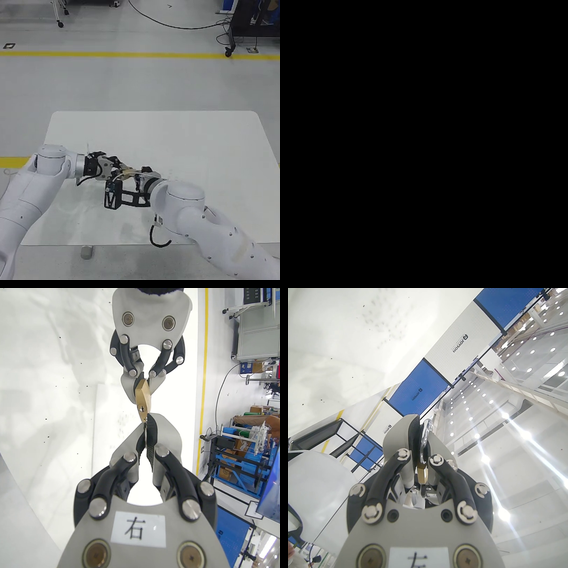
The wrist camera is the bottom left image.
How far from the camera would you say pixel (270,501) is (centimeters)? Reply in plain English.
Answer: Maybe 183.5 cm.
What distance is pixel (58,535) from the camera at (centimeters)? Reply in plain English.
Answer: Roughly 30.5 cm.
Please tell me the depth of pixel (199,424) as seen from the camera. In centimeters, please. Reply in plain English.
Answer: Roughly 216.8 cm.
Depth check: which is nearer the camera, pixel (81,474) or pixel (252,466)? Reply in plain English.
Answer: Pixel (81,474) sits closer.
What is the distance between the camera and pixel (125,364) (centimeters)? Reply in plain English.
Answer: 15.1 cm.
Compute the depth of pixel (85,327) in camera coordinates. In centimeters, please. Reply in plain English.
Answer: About 22.6 cm.
